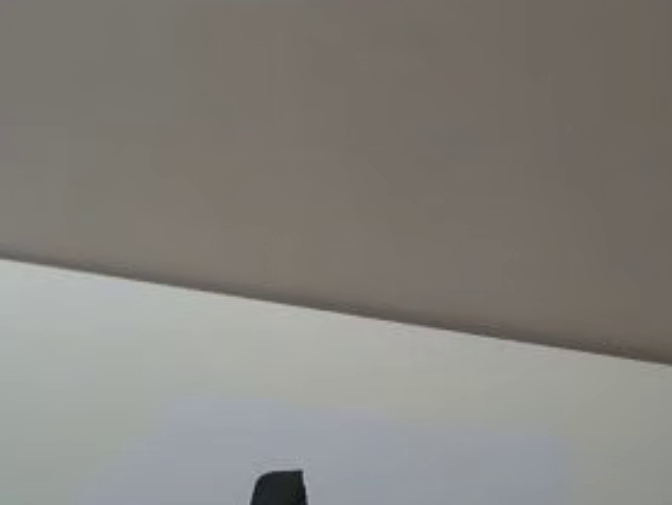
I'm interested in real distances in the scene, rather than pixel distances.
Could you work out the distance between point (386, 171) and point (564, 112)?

Approx. 4.5 inches.

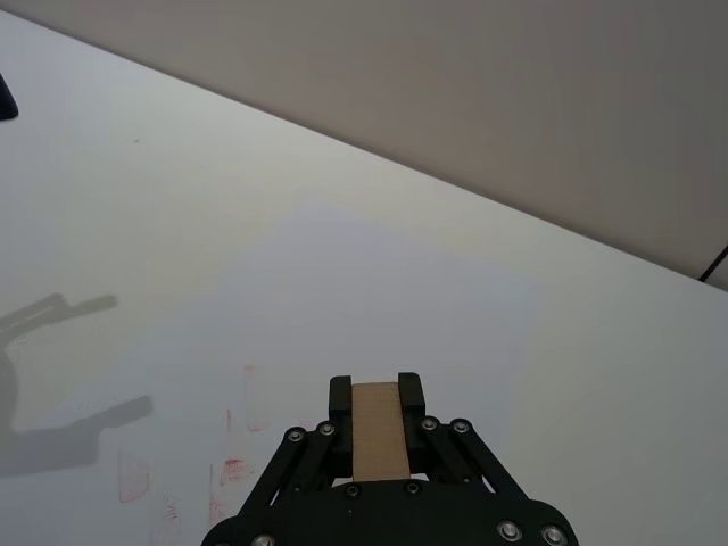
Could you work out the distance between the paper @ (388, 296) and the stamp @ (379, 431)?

Approx. 7.0 inches.

